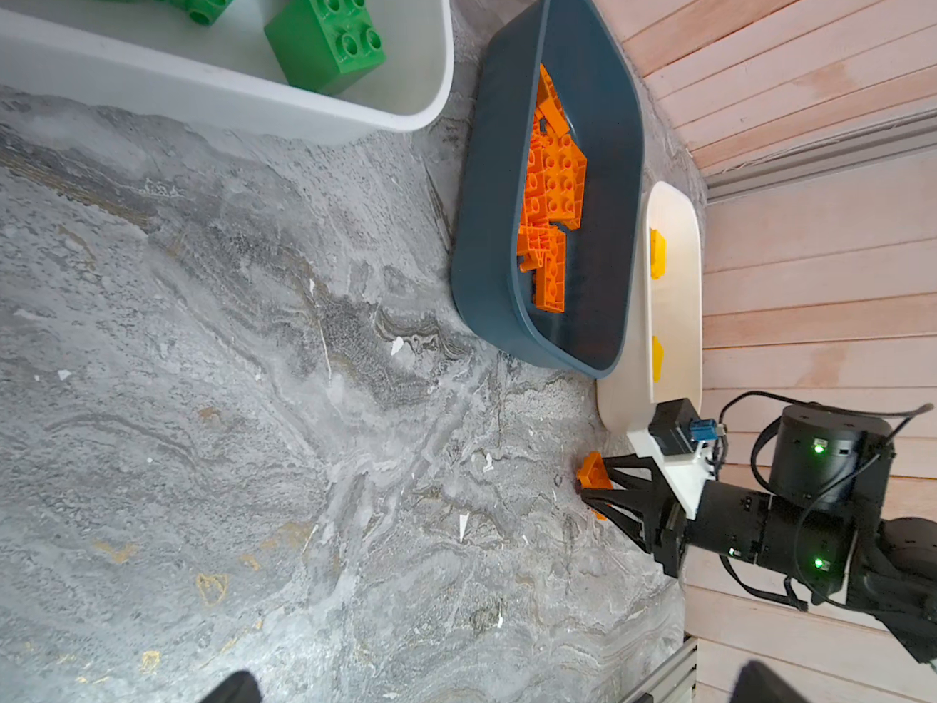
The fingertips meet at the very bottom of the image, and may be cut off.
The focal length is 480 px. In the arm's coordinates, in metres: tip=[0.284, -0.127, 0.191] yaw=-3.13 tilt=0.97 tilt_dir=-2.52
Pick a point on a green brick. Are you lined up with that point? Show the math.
Green brick: at (321, 36)
Going straight down, the gripper lands at: (169, 553)
Error right in the picture ~ 0.040 m
Error up in the picture ~ 0.215 m
Picture right, in the arm's axes = (cos(yaw), sin(yaw)) = (cos(-3.13), sin(-3.13)) = (-1.000, -0.012)
Picture up, in the arm's axes = (-sin(yaw), cos(yaw)) = (0.012, -1.000)
Move = error right * picture right + error up * picture up = 0.040 * (-1.000, -0.012) + 0.215 * (0.012, -1.000) = (-0.037, -0.215) m
Goal = tip + move = (0.284, -0.127) + (-0.037, -0.215) = (0.247, -0.342) m
Length of the move = sqrt((-0.037)**2 + (-0.215)**2) = 0.218 m
Lined up (within 0.02 m)? 0.218 >= 0.02, so no
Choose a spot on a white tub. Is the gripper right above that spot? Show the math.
White tub: at (13, 33)
Going straight down, the gripper lands at: (169, 553)
Error right in the picture ~ -0.058 m
Error up in the picture ~ 0.144 m
Picture right, in the arm's axes = (cos(yaw), sin(yaw)) = (cos(-3.13), sin(-3.13)) = (-1.000, -0.012)
Picture up, in the arm's axes = (-sin(yaw), cos(yaw)) = (0.012, -1.000)
Move = error right * picture right + error up * picture up = -0.058 * (-1.000, -0.012) + 0.144 * (0.012, -1.000) = (0.060, -0.143) m
Goal = tip + move = (0.284, -0.127) + (0.060, -0.143) = (0.344, -0.270) m
Length of the move = sqrt(0.060**2 + (-0.143)**2) = 0.155 m
Lined up (within 0.02 m)? 0.155 >= 0.02, so no
